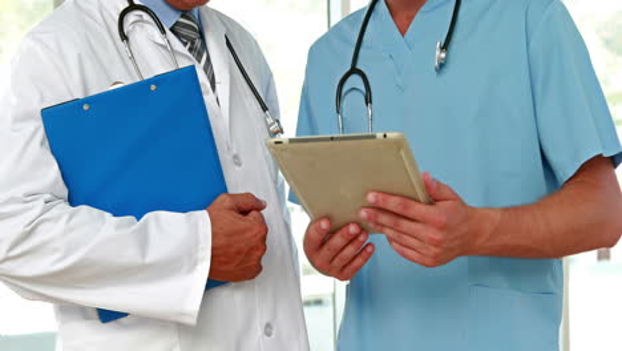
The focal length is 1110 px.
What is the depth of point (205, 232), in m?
1.425
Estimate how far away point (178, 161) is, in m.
1.450
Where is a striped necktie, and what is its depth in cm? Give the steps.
Position in the image: (194, 44)
Edge pixels: (181, 15), (215, 92)
Apparent size = √((215 - 181)² + (92 - 15)²) = 84 px
True size ≈ 12.5 cm
Distance = focal length × true size / apparent size = 1110 × 12.5 / 84 = 165.2 cm
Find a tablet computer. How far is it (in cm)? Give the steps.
Position in the image: (347, 172)
Edge pixels: (281, 169), (420, 174)
Apparent size = √((420 - 281)² + (174 - 169)²) = 139 px
True size ≈ 16.4 cm
Distance = focal length × true size / apparent size = 1110 × 16.4 / 139 = 131.0 cm
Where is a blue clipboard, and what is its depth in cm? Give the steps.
Position in the image: (137, 149)
Edge pixels: (49, 144), (217, 154)
Apparent size = √((217 - 49)² + (154 - 144)²) = 168 px
True size ≈ 21.7 cm
Distance = focal length × true size / apparent size = 1110 × 21.7 / 168 = 143.4 cm
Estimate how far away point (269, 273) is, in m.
1.595
